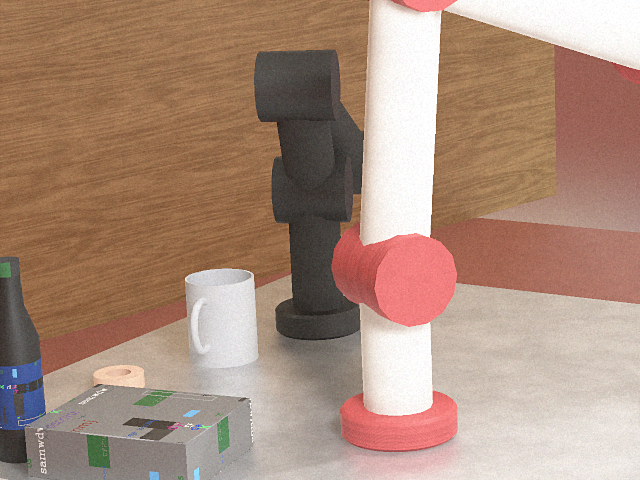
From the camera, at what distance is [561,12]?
2.012m

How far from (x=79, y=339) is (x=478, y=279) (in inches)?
55.33

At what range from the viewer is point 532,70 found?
23.900 ft

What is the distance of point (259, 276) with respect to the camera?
6359 millimetres

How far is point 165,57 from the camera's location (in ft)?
19.449

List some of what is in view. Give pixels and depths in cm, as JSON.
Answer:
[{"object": "mug", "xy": [221, 318], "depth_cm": 236.4}]

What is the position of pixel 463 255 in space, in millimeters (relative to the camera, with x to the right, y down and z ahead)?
(519, 56, 6557)

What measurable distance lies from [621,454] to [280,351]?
1.952 ft

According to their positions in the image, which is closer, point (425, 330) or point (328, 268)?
point (425, 330)

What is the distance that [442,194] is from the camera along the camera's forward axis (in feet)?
22.946

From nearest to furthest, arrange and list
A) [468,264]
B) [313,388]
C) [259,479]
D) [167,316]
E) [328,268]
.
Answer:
[259,479] < [313,388] < [328,268] < [167,316] < [468,264]

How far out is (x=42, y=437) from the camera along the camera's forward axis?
6.537 ft

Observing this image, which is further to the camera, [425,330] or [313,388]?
[313,388]

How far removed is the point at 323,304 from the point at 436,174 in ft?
14.739

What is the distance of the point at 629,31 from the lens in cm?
204.0

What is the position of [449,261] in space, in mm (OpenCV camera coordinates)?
(144, 24, 2017)

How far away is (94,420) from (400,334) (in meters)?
0.354

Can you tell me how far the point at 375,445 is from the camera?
2.037m
